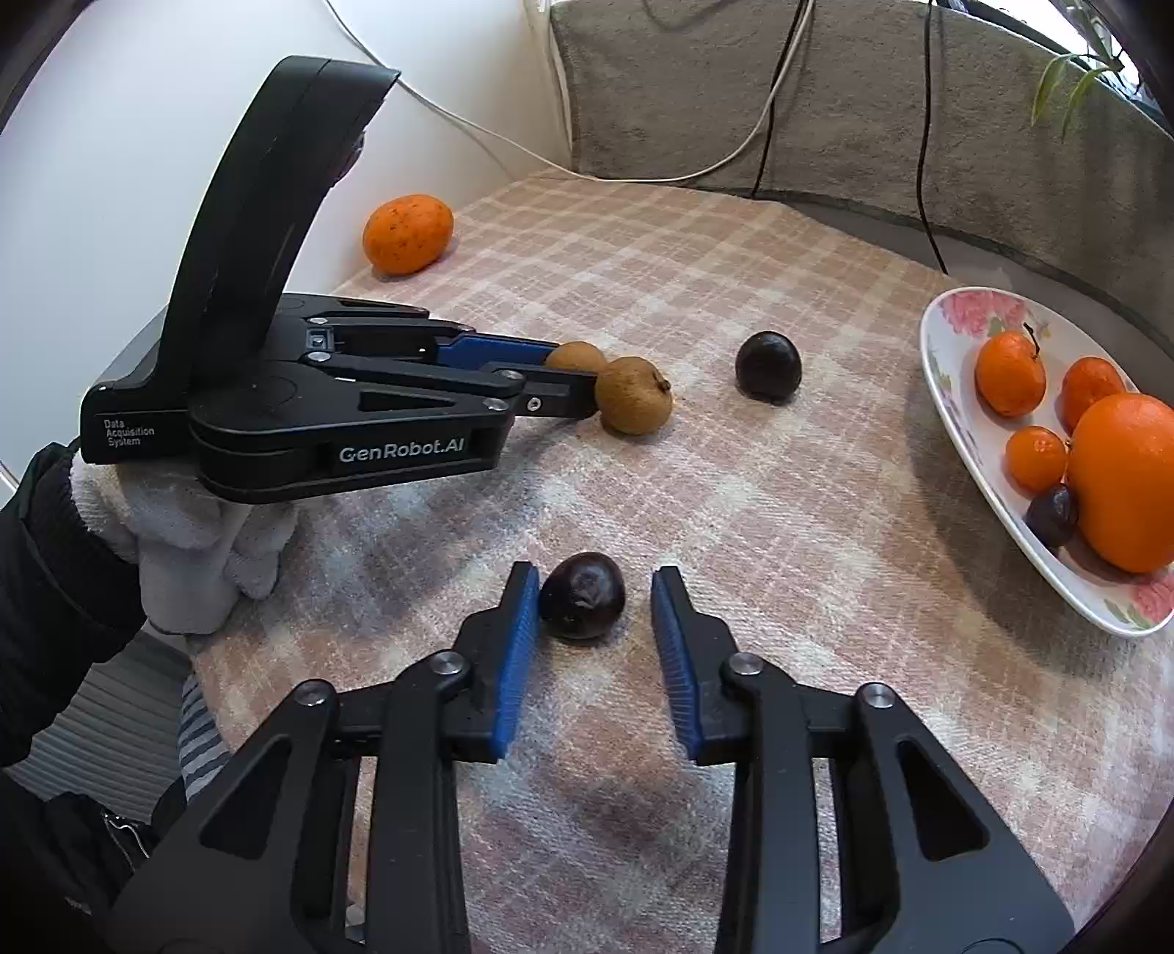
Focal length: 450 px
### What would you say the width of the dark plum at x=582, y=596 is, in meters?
0.021 m

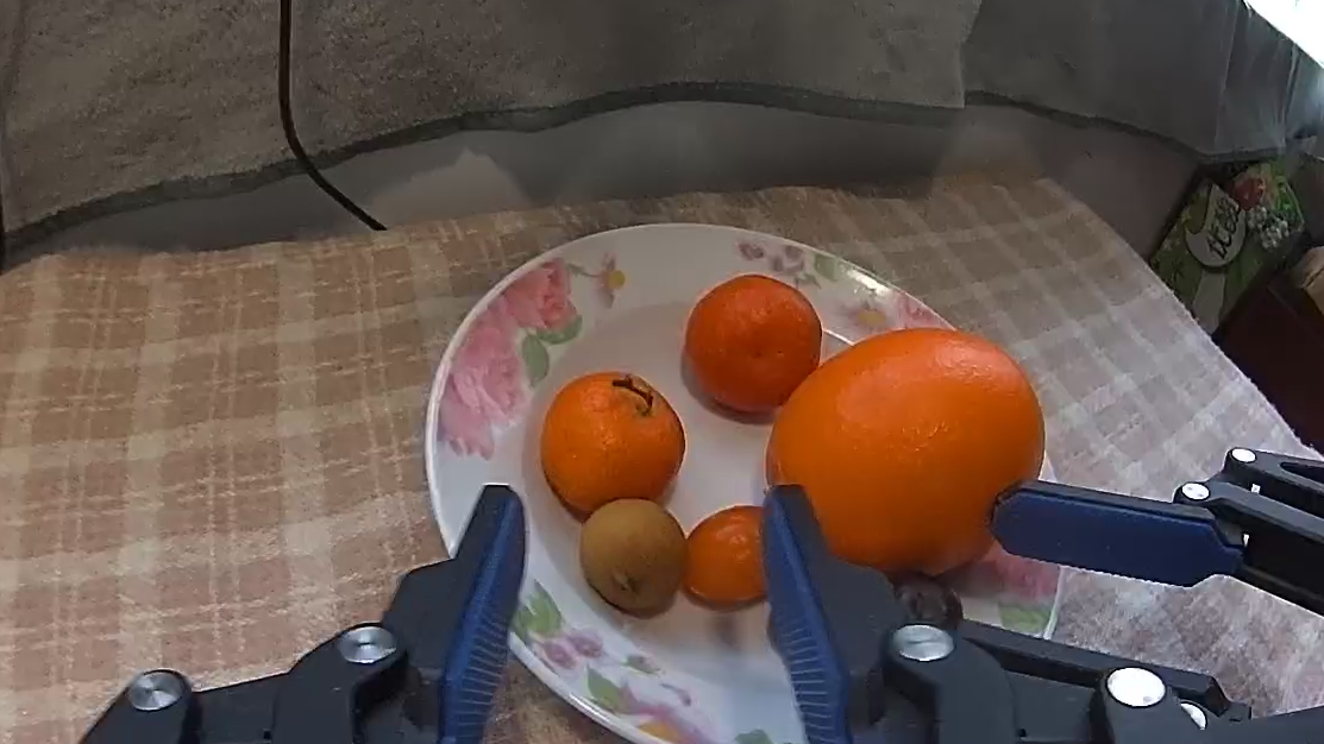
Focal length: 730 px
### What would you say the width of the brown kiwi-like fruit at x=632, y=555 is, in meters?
0.025 m

